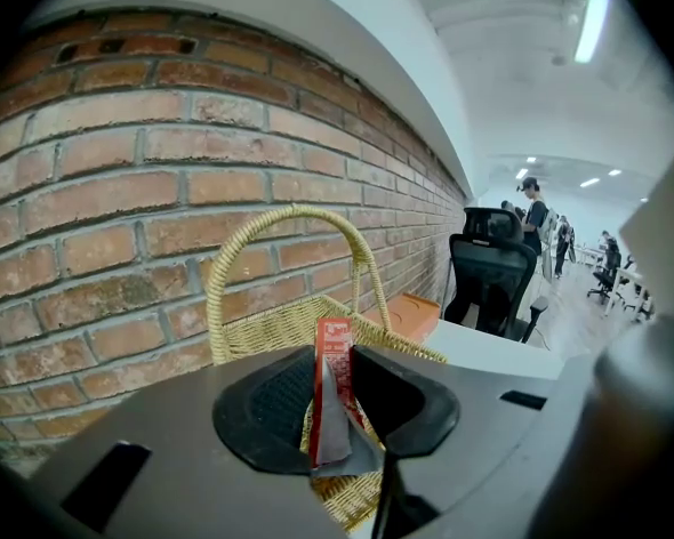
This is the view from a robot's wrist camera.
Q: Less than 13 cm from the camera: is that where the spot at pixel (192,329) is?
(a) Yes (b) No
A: b
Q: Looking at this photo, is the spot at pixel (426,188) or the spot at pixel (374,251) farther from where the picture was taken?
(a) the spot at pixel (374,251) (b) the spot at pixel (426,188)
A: b
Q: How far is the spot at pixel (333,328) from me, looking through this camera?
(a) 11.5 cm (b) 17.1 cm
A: a
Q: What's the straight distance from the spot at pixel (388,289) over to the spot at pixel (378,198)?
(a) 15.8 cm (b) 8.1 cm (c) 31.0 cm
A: c
